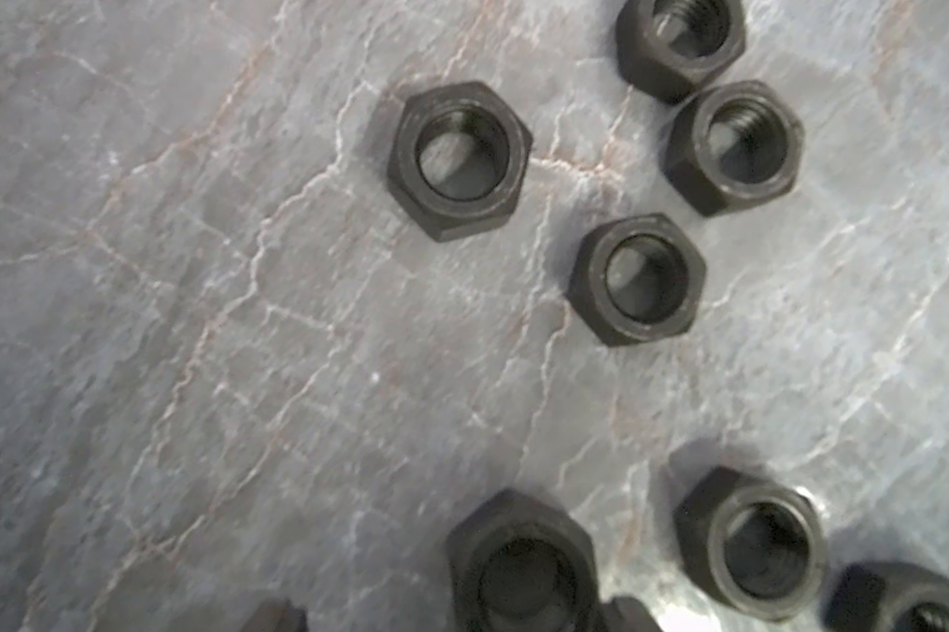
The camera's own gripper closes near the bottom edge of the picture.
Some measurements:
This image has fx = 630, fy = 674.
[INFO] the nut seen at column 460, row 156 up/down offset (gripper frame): 0.05 m up
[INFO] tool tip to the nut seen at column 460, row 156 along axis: 0.06 m
